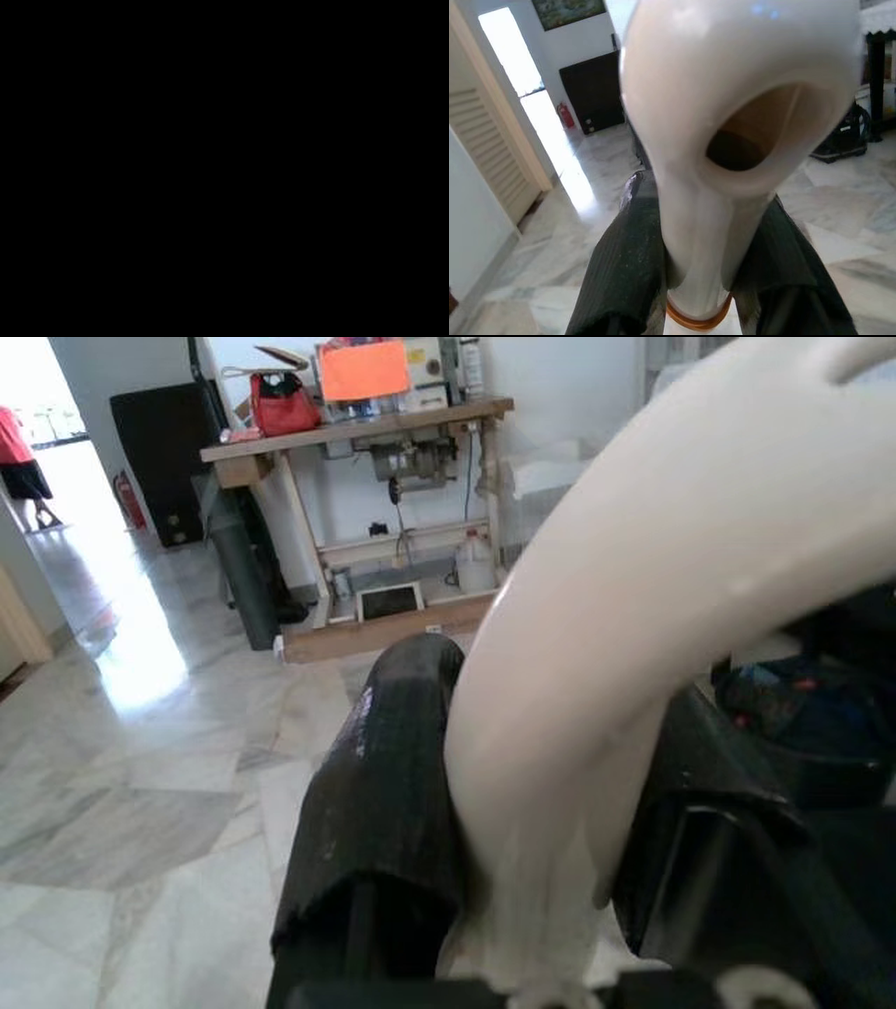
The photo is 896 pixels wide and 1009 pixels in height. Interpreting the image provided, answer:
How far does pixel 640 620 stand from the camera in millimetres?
63

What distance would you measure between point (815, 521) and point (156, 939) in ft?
4.118

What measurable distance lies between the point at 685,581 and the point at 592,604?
0.010 meters

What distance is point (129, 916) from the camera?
1095 millimetres

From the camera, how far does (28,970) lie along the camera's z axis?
1022 mm

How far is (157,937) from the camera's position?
104.3 centimetres

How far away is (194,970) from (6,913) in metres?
0.494

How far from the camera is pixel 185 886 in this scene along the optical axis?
1.138 m

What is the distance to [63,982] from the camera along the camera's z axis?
986 mm

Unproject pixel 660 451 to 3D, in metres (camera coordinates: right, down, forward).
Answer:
(0.023, -0.023, 0.062)

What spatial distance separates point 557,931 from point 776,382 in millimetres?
69

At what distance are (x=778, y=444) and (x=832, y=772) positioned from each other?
981 mm

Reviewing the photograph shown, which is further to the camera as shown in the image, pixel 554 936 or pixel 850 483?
pixel 554 936

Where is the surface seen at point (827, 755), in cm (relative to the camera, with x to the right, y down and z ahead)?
(57.0, 14.0, 85.4)

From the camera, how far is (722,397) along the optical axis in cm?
6.0

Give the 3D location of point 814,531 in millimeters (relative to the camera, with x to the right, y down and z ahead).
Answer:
(36, -13, 56)

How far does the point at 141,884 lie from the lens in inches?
45.67

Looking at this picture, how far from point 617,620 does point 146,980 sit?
1187mm

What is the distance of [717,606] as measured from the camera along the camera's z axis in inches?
2.39
